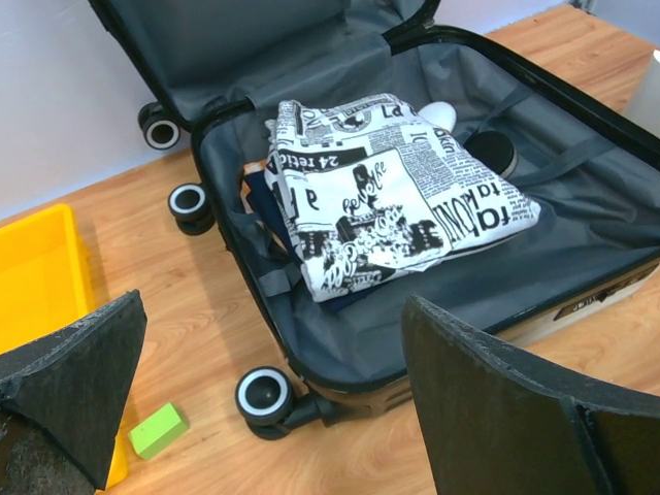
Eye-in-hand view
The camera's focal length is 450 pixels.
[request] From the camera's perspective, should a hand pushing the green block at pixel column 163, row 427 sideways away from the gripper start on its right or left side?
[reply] right
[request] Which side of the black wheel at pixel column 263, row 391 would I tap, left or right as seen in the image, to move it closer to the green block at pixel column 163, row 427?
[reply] right
